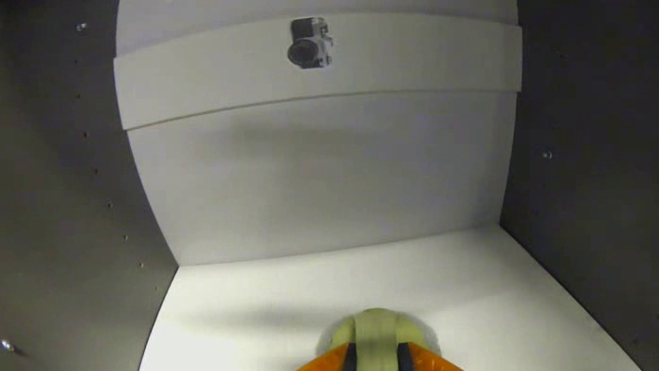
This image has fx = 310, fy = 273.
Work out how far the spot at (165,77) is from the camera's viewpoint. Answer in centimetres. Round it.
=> Its depth is about 21 centimetres.
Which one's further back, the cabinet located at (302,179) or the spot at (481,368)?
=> The cabinet located at (302,179) is further.
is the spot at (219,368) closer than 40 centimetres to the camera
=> yes
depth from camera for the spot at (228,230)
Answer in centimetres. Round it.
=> About 28 centimetres.
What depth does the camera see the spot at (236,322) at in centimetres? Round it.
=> Approximately 22 centimetres.
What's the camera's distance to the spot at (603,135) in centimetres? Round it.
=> Maybe 14 centimetres.
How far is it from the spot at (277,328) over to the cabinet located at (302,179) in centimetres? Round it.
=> roughly 14 centimetres
